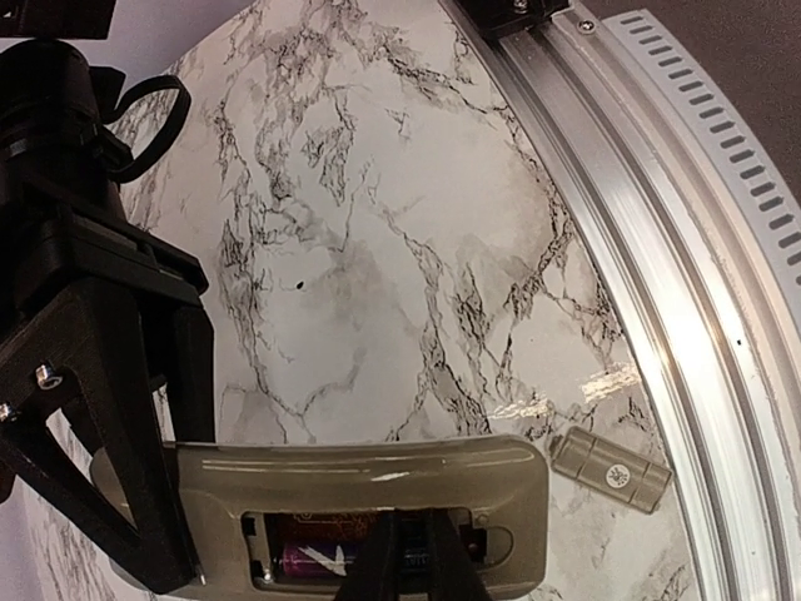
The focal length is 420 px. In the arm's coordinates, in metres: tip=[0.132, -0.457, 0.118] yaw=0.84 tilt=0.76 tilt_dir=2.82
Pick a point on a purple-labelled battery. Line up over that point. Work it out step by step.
Purple-labelled battery: pixel (304, 560)
Spot straight below the gripper: (412, 529)
Error right in the image ~ -0.025 m
Error up in the image ~ -0.009 m
Image right, in the arm's axes = (cos(yaw), sin(yaw)) = (cos(0.84), sin(0.84)) = (0.667, 0.745)
Image up, in the arm's axes = (-sin(yaw), cos(yaw)) = (-0.745, 0.667)
Move = error right * image right + error up * image up = -0.025 * (0.667, 0.745) + (-0.009) * (-0.745, 0.667) = (-0.010, -0.025) m
Goal = tip + move = (0.132, -0.457) + (-0.010, -0.025) = (0.122, -0.482) m
Length of the move = sqrt((-0.010)**2 + (-0.025)**2) = 0.027 m
Lined up before moving (within 0.02 m)? 0.027 >= 0.02, so no
